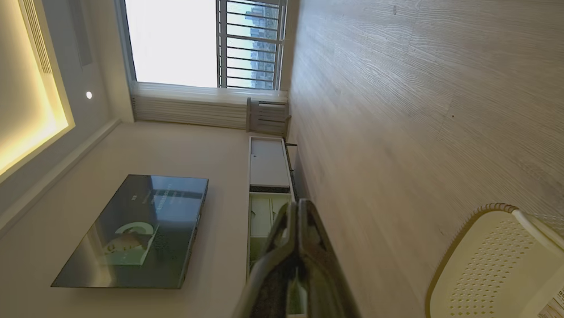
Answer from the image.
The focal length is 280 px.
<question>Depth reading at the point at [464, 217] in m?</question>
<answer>0.63 m.</answer>
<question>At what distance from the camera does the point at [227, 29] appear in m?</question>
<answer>3.98 m.</answer>
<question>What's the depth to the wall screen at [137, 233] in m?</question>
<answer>2.05 m.</answer>
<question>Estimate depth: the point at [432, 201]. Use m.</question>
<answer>0.75 m.</answer>
